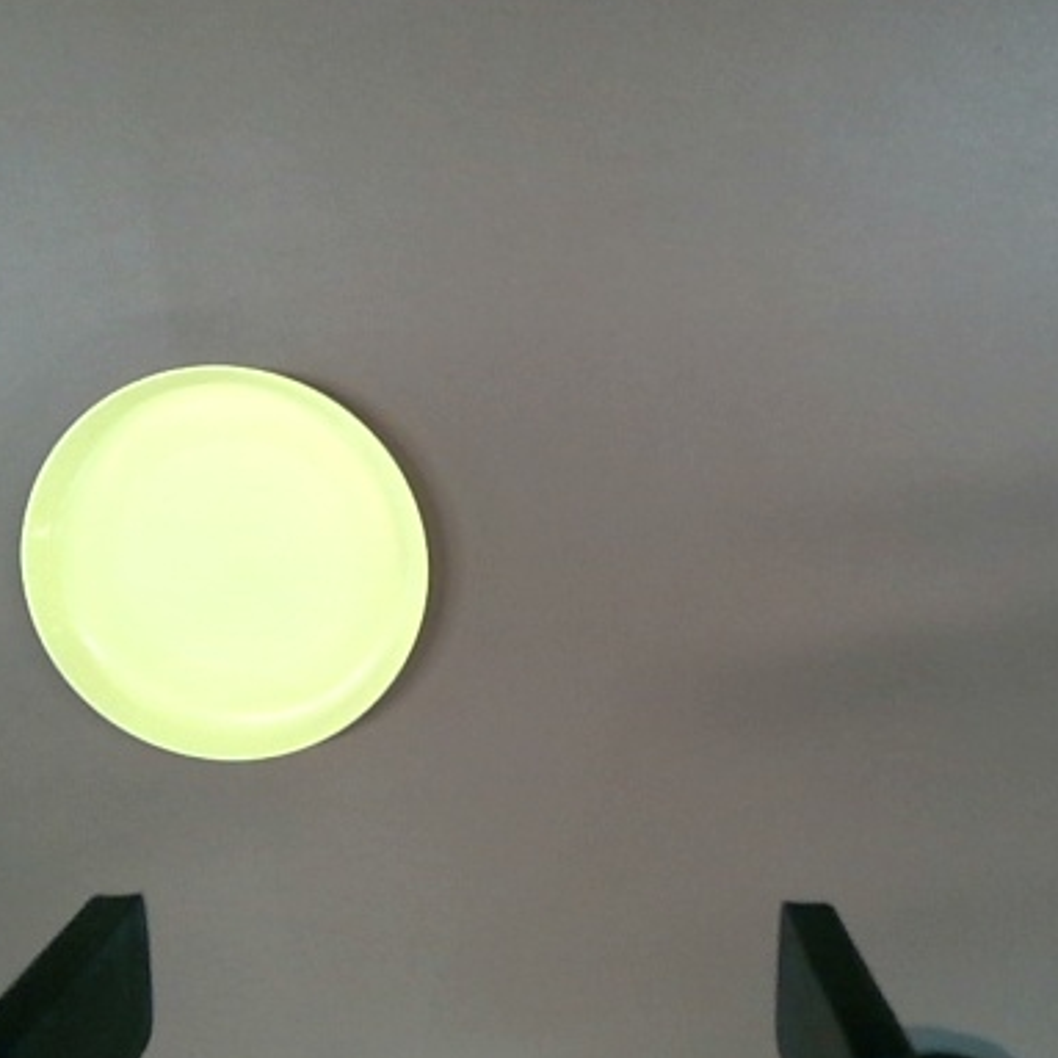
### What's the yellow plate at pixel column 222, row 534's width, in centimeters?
~18.6 centimeters

